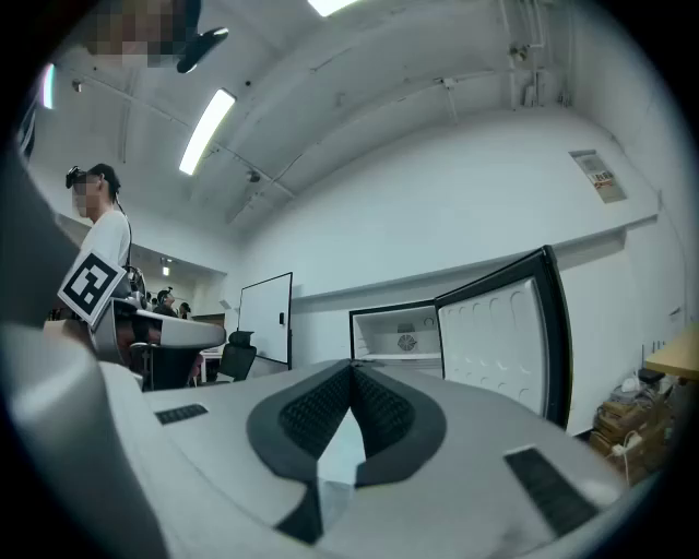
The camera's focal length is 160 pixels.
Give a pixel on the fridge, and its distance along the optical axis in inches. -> (400, 337), 32.1 inches
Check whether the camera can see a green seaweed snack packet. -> no
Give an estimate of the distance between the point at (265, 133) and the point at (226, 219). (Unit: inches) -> ~84.0 inches
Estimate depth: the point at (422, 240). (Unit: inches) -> ~45.7 inches
